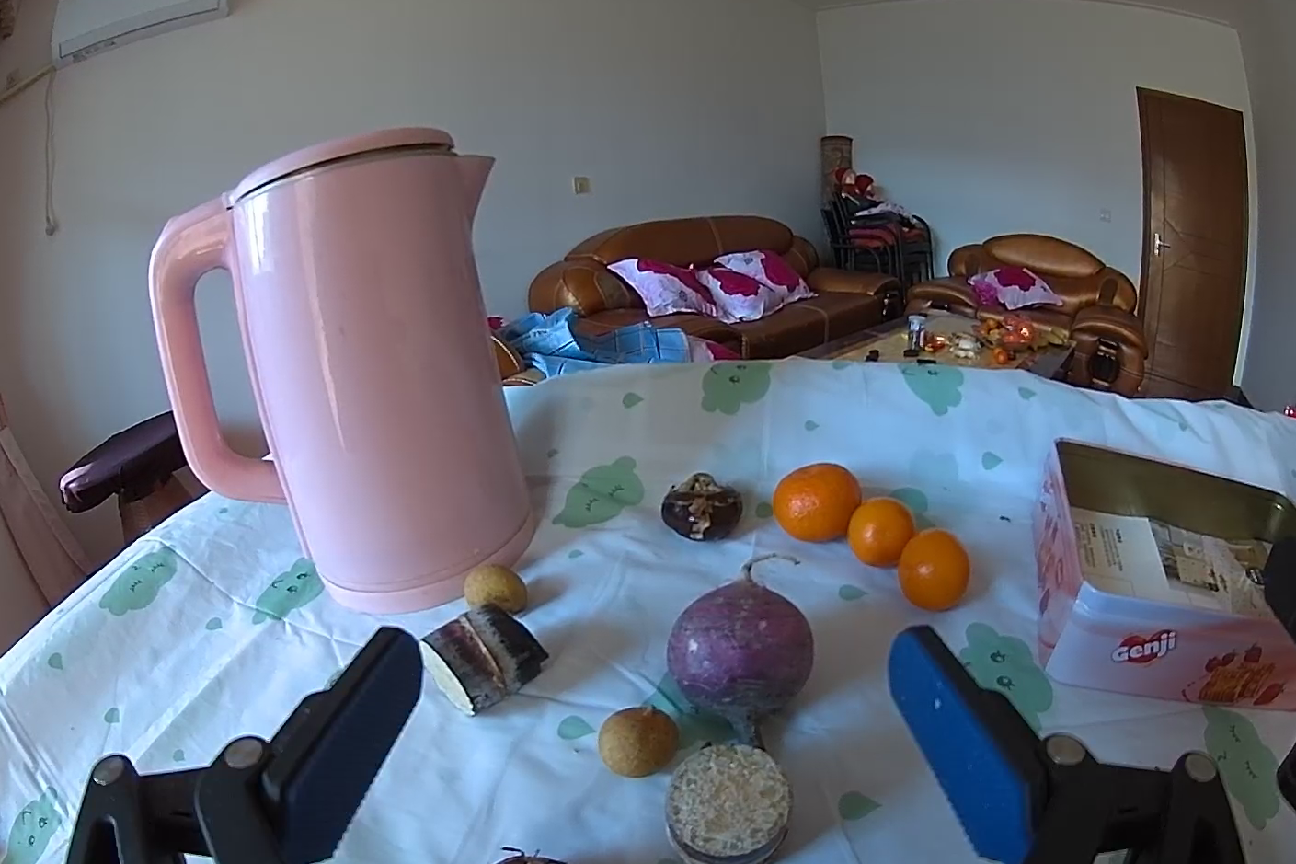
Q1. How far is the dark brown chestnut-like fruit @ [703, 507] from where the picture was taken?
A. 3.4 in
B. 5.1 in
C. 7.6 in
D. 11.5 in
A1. D.

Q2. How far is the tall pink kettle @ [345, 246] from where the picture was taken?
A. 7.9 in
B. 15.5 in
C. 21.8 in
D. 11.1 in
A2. A.

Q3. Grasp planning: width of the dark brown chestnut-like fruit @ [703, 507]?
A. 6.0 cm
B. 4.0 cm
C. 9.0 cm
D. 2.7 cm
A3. B.

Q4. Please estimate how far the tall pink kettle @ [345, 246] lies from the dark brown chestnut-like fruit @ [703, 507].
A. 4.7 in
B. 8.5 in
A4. B.

